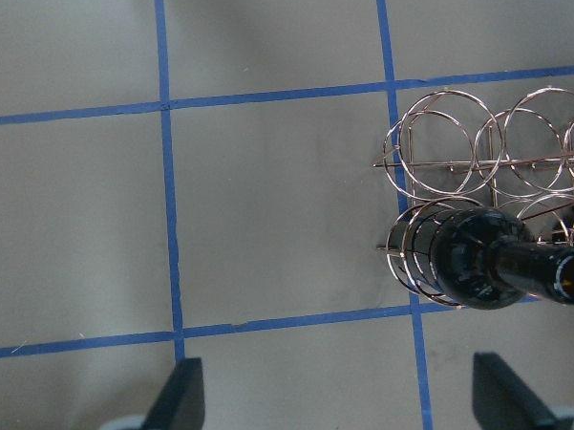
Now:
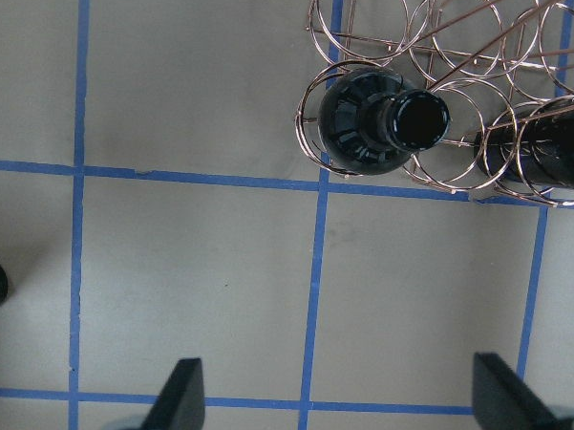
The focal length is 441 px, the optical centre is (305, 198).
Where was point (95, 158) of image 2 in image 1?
[193, 319]
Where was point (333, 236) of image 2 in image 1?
[435, 357]
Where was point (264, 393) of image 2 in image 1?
out of view
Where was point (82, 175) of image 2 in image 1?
[182, 338]
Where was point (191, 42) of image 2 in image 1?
[269, 196]
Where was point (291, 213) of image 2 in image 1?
[389, 341]
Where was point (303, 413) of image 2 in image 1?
out of view
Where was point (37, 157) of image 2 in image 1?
[138, 327]
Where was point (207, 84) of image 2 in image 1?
[289, 231]
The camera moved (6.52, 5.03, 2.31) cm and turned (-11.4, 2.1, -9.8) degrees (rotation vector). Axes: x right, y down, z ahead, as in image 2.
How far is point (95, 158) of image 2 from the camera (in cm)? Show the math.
Same point in image 1: (193, 319)
Lens distortion: small
With the camera's turn undone = (193, 319) rotated by (11.4, -2.1, 9.8) degrees = (168, 208)
Shift in x = 168 − 95 = 73 px
Pixels from centre = 168 − 305 = -137 px
Depth = (focal length × move right − pixels from centre × move ahead) ÷ shift = (441 × 6.52 − (-137) × 2.31) ÷ 73 = (2875.32 − (-316.47)) ÷ 73 = 3191.79 ÷ 73 = 43.7 cm
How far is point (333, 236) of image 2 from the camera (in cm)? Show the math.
Same point in image 1: (435, 357)
Lens distortion: small
With the camera's turn undone = (435, 357) rotated by (11.4, -2.1, 9.8) degrees = (391, 280)
Shift in x = 391 − 333 = 58 px
Pixels from centre = 391 − 305 = 86 px
Depth = (focal length × move right − pixels from centre × move ahead) ÷ shift = (441 × 6.52 − 86 × 2.31) ÷ 58 = (2875.32 − 198.66) ÷ 58 = 2676.66 ÷ 58 = 46.1 cm
